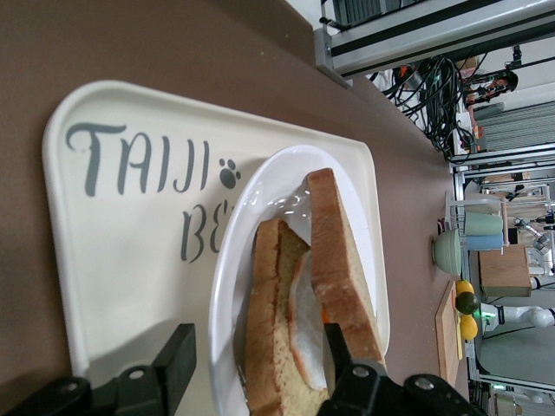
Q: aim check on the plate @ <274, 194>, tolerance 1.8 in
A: No
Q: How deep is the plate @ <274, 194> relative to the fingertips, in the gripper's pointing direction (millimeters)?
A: It's 76 mm.
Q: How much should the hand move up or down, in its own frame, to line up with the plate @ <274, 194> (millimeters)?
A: It's 68 mm up.
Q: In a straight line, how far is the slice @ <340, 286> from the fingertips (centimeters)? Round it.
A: approx 5 cm
